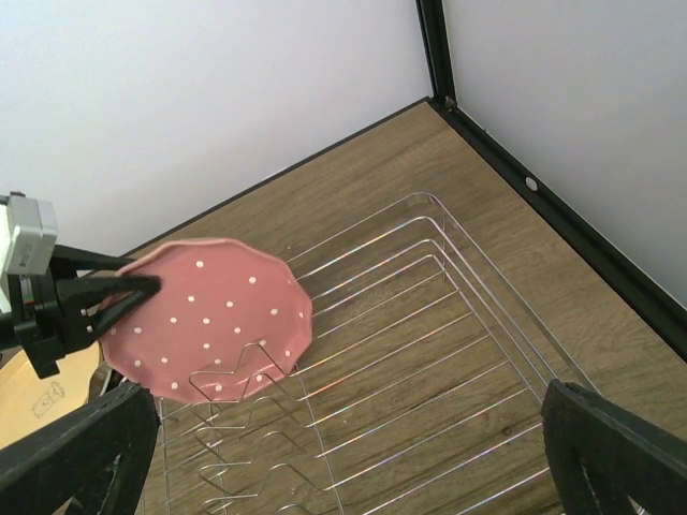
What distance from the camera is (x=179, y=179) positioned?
70.4 centimetres

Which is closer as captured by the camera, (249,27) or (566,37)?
(566,37)

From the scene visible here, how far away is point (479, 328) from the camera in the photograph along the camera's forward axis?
437mm

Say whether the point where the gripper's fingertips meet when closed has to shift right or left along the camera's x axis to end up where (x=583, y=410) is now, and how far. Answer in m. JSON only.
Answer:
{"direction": "right", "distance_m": 0.044}

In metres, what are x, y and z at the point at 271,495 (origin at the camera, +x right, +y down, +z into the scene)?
(-0.069, 0.234, 0.409)

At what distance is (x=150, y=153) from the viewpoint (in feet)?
2.160

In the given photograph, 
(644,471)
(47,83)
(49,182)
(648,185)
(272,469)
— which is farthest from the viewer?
(49,182)

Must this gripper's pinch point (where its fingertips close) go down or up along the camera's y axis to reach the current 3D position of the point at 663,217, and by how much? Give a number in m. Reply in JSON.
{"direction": "up", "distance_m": 0.071}

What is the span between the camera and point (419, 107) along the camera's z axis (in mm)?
696

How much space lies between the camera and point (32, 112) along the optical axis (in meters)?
0.567

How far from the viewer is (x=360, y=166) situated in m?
0.658

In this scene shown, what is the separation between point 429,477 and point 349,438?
0.281ft

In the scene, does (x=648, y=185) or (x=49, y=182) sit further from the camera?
(x=49, y=182)

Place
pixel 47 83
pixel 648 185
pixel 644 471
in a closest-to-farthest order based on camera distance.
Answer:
pixel 644 471, pixel 648 185, pixel 47 83

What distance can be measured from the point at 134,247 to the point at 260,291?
18.43 inches

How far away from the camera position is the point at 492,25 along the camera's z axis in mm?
512

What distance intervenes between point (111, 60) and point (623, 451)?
0.671m

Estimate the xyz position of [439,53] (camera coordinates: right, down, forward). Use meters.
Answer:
(0.159, -0.331, 0.673)

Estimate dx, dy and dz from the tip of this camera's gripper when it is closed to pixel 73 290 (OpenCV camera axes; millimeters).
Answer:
(-207, -9, 223)

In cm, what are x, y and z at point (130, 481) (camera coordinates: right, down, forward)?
(-4.3, 4.6, 8.5)

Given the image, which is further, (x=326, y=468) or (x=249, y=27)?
(x=249, y=27)

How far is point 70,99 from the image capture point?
1.871 ft

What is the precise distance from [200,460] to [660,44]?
56.7 cm

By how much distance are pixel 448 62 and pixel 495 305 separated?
44.2 cm

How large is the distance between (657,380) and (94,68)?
728 millimetres

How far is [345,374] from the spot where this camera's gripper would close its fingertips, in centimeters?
37.4

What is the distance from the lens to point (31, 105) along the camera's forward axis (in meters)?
0.560
